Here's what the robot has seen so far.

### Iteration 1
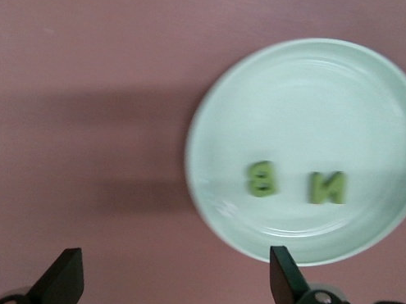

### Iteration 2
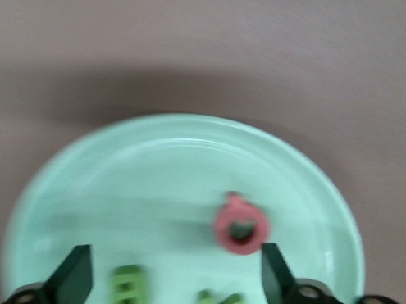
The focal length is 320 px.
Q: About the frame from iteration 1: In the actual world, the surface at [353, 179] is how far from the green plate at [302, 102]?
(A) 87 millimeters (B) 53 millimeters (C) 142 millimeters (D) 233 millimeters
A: (A) 87 millimeters

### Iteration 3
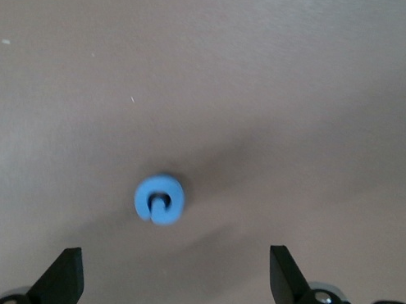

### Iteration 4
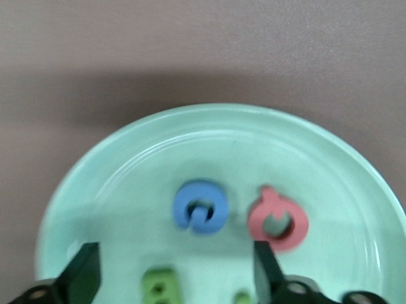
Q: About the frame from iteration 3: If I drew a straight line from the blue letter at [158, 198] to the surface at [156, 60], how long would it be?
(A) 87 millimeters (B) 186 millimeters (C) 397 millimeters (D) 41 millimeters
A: (A) 87 millimeters
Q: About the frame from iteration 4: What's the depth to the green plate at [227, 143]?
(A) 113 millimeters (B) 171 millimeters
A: (B) 171 millimeters
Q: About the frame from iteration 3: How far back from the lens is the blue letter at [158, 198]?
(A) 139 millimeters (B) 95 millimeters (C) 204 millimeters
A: (C) 204 millimeters
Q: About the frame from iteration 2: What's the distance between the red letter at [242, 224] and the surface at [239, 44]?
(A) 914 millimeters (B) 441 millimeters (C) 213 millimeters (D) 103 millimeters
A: (D) 103 millimeters
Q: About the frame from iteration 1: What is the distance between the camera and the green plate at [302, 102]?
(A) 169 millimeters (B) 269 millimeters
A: (B) 269 millimeters
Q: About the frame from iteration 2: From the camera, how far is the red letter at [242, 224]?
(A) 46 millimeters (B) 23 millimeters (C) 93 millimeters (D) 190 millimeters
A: (D) 190 millimeters
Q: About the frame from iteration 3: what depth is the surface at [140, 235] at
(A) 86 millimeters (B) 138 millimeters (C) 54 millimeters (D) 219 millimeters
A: (D) 219 millimeters
